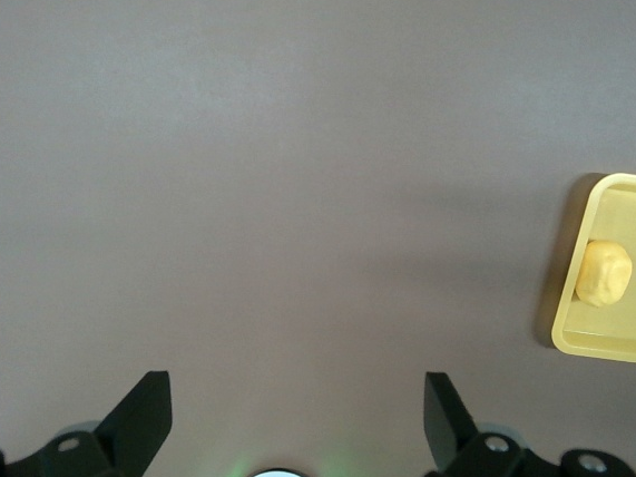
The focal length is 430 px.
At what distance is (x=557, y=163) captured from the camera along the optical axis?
0.577 meters

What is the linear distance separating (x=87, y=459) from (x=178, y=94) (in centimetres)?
55.3

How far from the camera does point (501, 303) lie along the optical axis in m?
0.627

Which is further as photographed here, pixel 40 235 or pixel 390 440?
pixel 390 440

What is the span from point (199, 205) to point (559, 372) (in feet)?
1.947

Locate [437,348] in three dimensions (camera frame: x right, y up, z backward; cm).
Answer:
(18.0, -16.6, -64.9)

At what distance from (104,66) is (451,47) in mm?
457

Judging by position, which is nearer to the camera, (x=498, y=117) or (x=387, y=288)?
(x=498, y=117)

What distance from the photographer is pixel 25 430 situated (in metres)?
0.723

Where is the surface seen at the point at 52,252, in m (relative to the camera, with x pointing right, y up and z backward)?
(-0.393, -0.021, -0.643)

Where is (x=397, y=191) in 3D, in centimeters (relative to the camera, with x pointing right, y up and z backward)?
(11.0, 6.6, -59.5)

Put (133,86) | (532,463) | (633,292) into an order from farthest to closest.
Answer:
(633,292) > (133,86) > (532,463)

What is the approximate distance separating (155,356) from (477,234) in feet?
1.704

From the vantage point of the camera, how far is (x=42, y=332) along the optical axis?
677 millimetres

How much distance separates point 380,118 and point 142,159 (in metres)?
0.333

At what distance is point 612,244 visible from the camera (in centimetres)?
58.3

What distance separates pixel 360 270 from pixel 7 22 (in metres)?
0.574

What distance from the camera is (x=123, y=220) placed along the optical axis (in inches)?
24.62

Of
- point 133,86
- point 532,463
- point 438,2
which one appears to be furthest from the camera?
point 133,86

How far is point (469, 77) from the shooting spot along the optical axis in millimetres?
554

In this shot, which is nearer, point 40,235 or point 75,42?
point 75,42

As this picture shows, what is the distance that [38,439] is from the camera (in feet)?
2.383

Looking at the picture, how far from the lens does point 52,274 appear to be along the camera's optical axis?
65.2 cm
